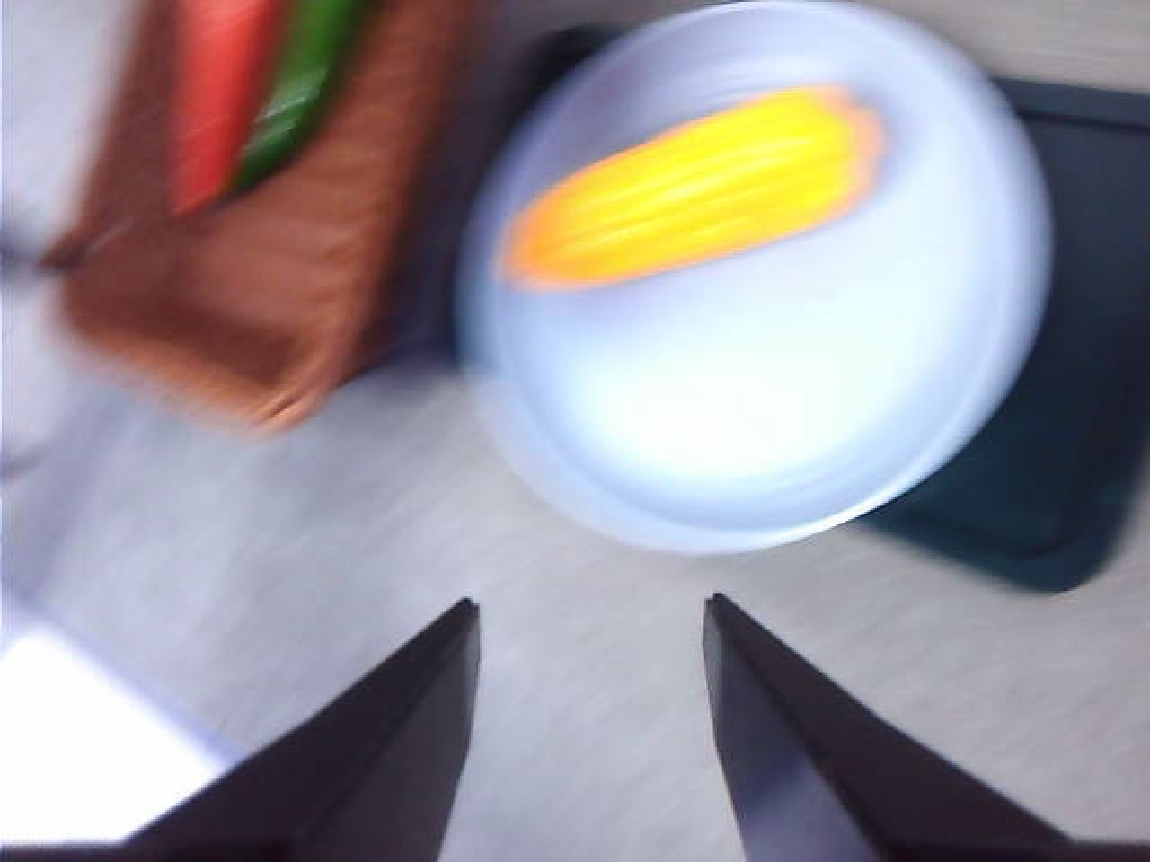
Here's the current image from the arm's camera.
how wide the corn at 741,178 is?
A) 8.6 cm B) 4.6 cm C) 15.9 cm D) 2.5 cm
B
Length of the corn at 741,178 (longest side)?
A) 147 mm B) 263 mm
A
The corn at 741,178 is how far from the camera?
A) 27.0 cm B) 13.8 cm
A
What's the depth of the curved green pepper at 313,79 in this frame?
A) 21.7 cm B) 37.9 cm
B
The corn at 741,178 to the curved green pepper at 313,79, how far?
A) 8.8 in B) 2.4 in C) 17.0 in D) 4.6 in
A
